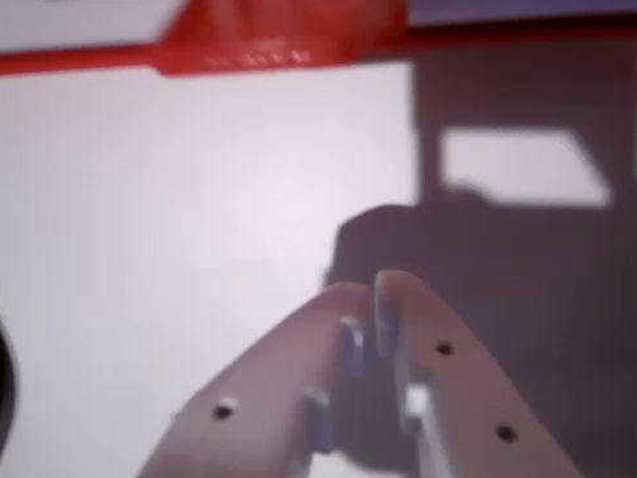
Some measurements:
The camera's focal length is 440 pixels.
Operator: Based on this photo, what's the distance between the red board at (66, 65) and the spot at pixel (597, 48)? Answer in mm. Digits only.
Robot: 99
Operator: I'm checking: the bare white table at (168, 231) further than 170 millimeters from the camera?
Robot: No.
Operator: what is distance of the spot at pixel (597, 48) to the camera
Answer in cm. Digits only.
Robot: 8.0
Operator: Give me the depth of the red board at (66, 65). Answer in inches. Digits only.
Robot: 3.5
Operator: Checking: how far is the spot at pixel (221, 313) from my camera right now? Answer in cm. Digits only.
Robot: 9.8
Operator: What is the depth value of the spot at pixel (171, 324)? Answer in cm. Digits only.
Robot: 10.1
